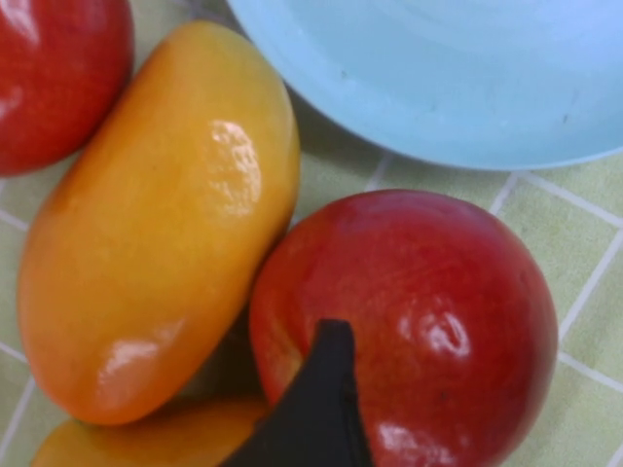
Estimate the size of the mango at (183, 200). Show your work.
True size ~ 11.3 cm
Edges: (46, 392), (275, 72)
Size in the image = sqrt((275 - 46)**2 + (392 - 72)**2) = 393 px
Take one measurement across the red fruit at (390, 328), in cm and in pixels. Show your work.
True size ~ 7.8 cm
Edges: (250, 328), (557, 328)
Size in the image = 557 - 250 = 307 px
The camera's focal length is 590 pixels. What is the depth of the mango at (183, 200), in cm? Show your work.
Depth = focal length * true size / size in the image = 590 * 11.3 / 393 = 17.0 cm
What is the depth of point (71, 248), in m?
0.161
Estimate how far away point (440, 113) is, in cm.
18.3
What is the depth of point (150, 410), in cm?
17.5
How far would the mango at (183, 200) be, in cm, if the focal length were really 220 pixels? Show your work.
Depth = focal length * true size / size in the image = 220 * 11.3 / 393 = 6.3 cm
